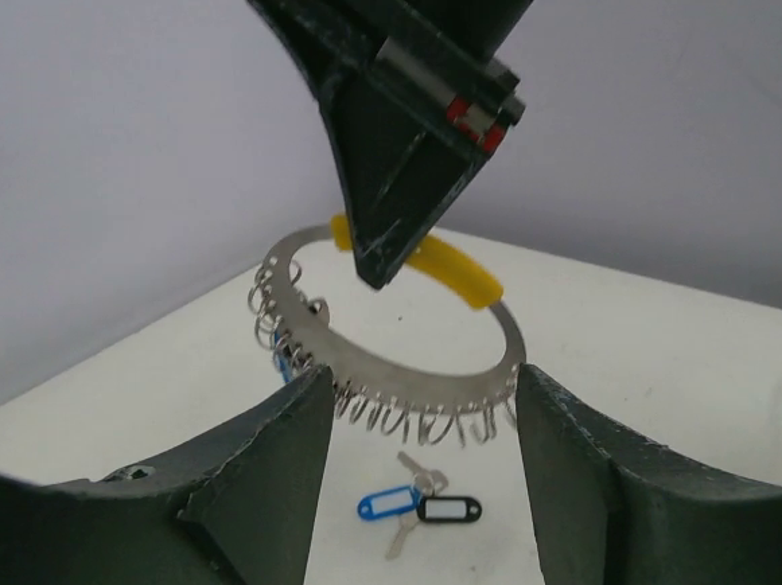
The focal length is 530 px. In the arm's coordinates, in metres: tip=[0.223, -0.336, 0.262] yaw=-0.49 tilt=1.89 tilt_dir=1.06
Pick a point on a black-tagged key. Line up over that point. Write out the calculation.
Black-tagged key: at (442, 509)
Where the gripper would land: below the image
Gap right in the image ≈ -0.004 m
Gap up in the image ≈ 0.136 m
Image right, in the arm's axes = (cos(yaw), sin(yaw)) = (cos(-0.49), sin(-0.49)) = (0.882, -0.471)
Image up, in the arm's axes = (-sin(yaw), cos(yaw)) = (0.471, 0.882)
Move = gap right × image right + gap up × image up = -0.004 × (0.882, -0.471) + 0.136 × (0.471, 0.882) = (0.061, 0.122) m
Target = tip + move = (0.223, -0.336) + (0.061, 0.122) = (0.284, -0.214) m
Length of the move = √(0.061² + 0.122²) = 0.136 m
Lined up before the move (within 0.02 m)? 0.136 ≥ 0.02, so no
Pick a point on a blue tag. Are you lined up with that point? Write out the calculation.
Blue tag: at (400, 500)
Where the gripper would land: below the image
Gap right in the image ≈ -0.036 m
Gap up in the image ≈ 0.146 m
Image right, in the arm's axes = (cos(yaw), sin(yaw)) = (cos(-0.49), sin(-0.49)) = (0.882, -0.471)
Image up, in the arm's axes = (-sin(yaw), cos(yaw)) = (0.471, 0.882)
Move = gap right × image right + gap up × image up = -0.036 × (0.882, -0.471) + 0.146 × (0.471, 0.882) = (0.037, 0.146) m
Target = tip + move = (0.223, -0.336) + (0.037, 0.146) = (0.260, -0.190) m
Length of the move = √(0.037² + 0.146²) = 0.151 m
Lined up (within 0.02 m)? 0.151 ≥ 0.02, so no
